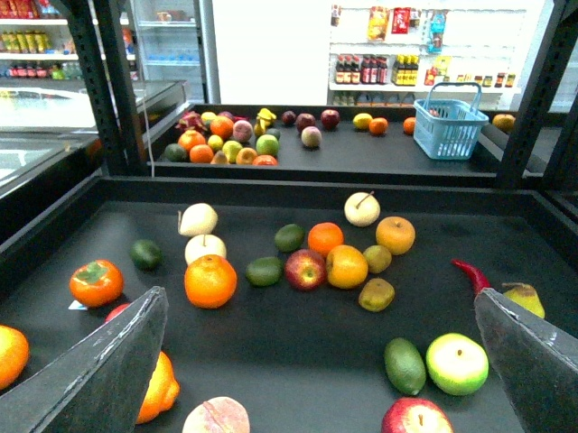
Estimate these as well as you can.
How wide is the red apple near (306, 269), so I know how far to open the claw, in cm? 7.8 cm.
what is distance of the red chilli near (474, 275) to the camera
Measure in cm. 71.7 cm.
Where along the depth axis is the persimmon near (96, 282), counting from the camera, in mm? 627 mm.
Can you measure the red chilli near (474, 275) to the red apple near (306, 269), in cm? 34.2 cm.
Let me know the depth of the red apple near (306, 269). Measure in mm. 677 mm.
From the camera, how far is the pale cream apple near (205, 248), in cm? 71.9 cm.
